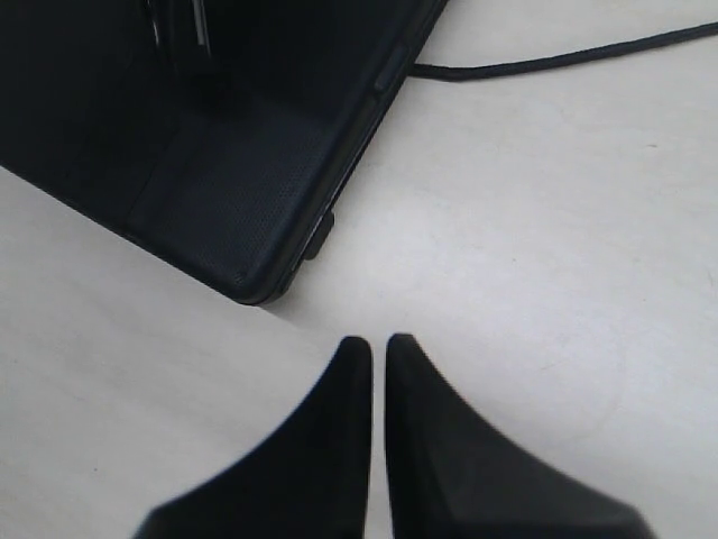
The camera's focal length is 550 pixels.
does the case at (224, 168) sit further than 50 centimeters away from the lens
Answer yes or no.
No
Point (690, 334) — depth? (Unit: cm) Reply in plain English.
The camera sees point (690, 334) at a depth of 28.8 centimeters.
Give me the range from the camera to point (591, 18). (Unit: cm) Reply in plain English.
Seen from the camera, point (591, 18) lies at a depth of 30.7 centimeters.
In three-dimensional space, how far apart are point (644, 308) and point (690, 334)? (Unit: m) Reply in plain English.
The distance of point (644, 308) from point (690, 334) is about 0.026 meters.
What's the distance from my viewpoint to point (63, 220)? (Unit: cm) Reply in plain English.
In camera coordinates, point (63, 220) has a depth of 32.9 centimeters.
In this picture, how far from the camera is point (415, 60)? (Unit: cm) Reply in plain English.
The camera sees point (415, 60) at a depth of 29.1 centimeters.
